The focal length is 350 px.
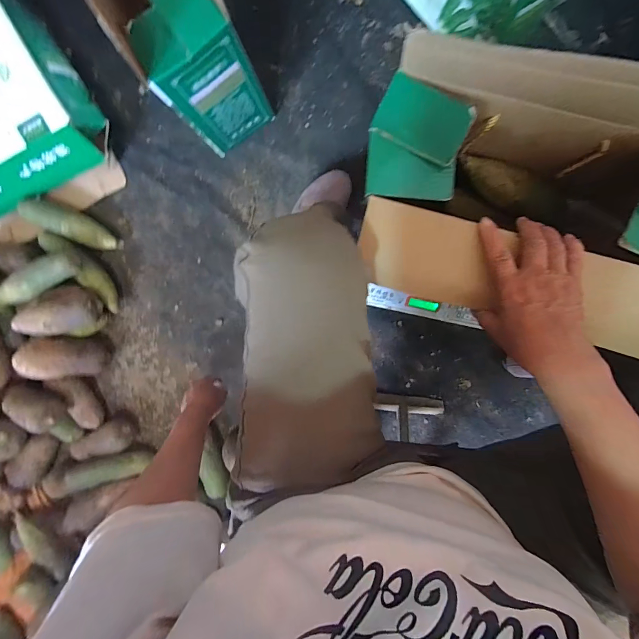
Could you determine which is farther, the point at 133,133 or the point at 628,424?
the point at 133,133

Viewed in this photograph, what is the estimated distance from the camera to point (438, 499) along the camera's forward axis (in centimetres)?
34.1

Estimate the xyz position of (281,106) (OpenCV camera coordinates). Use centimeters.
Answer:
(-7.4, -42.6, 70.4)

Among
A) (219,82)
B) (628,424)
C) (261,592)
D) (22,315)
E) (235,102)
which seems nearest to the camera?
(261,592)

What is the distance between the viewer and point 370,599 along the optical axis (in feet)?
0.728

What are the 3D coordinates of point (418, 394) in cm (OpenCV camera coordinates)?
(21.1, 15.7, 73.7)

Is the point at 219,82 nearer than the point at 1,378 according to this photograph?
Yes

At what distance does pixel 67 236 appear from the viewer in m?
0.720

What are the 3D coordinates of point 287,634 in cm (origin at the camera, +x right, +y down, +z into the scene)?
(-1.7, 17.3, 19.3)

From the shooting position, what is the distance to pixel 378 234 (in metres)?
0.377

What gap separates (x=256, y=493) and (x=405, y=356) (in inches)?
17.85

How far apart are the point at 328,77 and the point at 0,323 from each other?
2.656 feet

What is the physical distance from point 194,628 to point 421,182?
0.397 metres

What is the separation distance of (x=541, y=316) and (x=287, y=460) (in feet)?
0.901

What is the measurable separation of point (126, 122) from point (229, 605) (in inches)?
33.47

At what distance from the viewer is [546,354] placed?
318mm

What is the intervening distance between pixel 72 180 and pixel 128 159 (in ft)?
0.416

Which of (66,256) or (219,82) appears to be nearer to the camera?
(219,82)

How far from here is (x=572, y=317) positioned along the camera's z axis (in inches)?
12.45

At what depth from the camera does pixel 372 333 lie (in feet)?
2.401

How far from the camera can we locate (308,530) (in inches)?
9.77

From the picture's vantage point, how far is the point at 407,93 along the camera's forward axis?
1.198ft

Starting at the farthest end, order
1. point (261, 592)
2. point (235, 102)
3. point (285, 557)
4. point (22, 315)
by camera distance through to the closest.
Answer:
point (22, 315) > point (235, 102) > point (285, 557) > point (261, 592)
